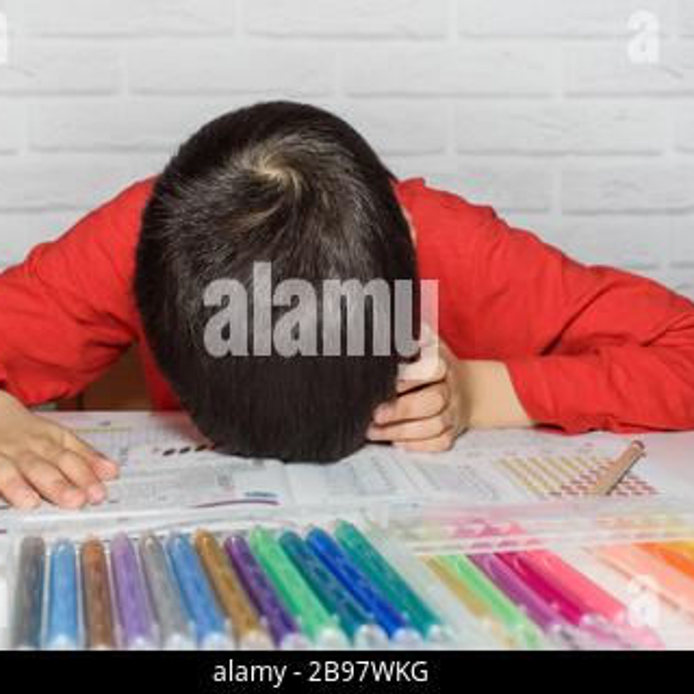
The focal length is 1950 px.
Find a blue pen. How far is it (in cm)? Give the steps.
Location: (198, 595)
Endpoints: (172, 534), (220, 649)
Size in pixels = √((220 − 172)² + (649 − 534)²) = 125 px
Physical size ≈ 7.3 cm
Depth = focal length × physical size / size in pixels = 1950 × 7.3 / 125 = 113.9 cm
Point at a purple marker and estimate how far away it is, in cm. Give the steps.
Location: (530, 601)
Endpoints: (478, 554), (586, 647)
Size in pixels = √((586 − 478)² + (647 − 554)²) = 143 px
Physical size ≈ 8.4 cm
Depth = focal length × physical size / size in pixels = 1950 × 8.4 / 143 = 114.5 cm
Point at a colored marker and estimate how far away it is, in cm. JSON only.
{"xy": [688, 595], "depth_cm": 116.8}
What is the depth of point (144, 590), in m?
1.166
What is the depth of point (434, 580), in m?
1.177
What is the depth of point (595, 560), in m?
1.239
